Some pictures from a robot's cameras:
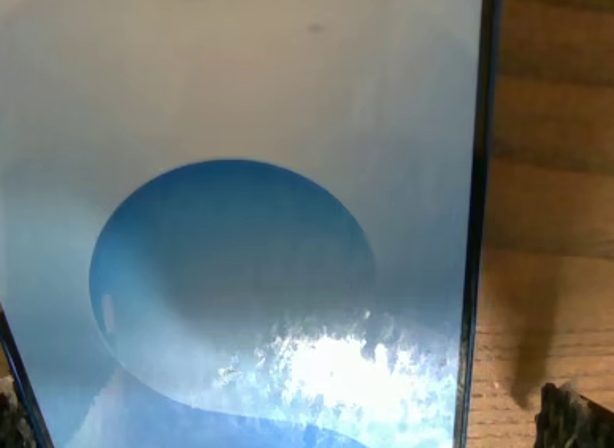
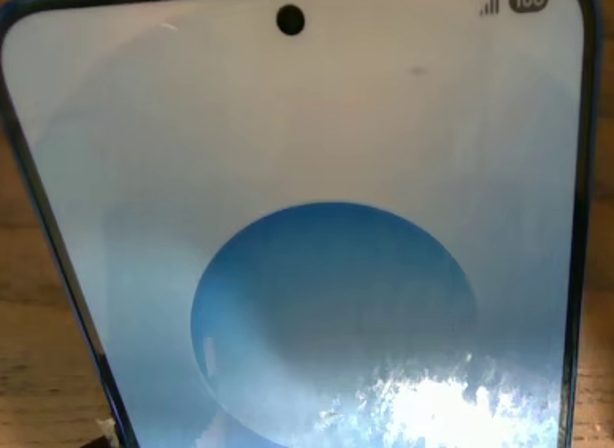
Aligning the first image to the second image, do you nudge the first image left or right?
right

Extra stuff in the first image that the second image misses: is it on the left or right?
right

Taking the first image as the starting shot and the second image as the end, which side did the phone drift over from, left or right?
left

